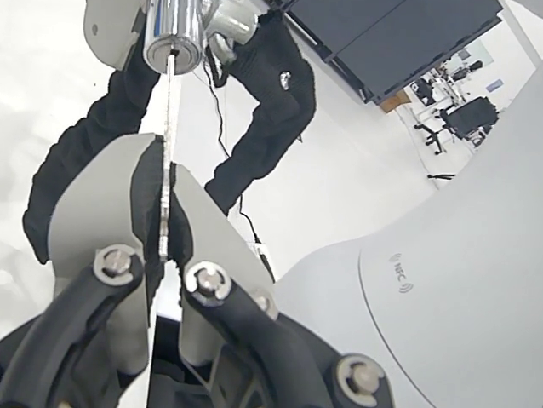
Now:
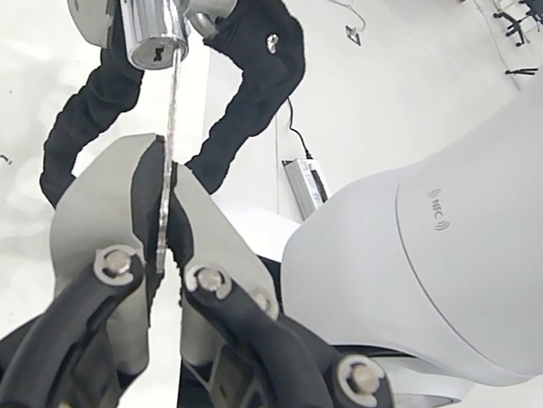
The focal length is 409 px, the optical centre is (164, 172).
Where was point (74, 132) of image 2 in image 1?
[68, 161]
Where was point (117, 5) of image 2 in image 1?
[144, 21]
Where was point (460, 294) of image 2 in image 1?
[428, 357]
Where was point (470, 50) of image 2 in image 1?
[396, 154]
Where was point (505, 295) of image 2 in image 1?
[471, 357]
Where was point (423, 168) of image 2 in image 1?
[382, 236]
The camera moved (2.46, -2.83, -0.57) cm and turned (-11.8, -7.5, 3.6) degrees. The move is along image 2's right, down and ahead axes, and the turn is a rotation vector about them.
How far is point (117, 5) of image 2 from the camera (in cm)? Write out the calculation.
Same point in image 1: (144, 21)
Lens distortion: small
Corrected for the turn = (144, 21) rotated by (11.8, 7.5, -3.6) degrees = (185, -84)
Shift in y = -84 − 5 = -89 px
Pixels from centre = -84 − 172 = -256 px
Depth = (focal length × move down − pixels from centre × move ahead) / shift = (409 × (-2.83) − (-256) × (-0.57)) / (-89) = (-1157.47 − 145.92) / (-89) = -1303.39 / (-89) = 14.6 cm
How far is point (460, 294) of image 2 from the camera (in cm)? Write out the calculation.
Same point in image 1: (428, 357)
Lens distortion: too large to triangulate
Depth ≈ 31.6 cm
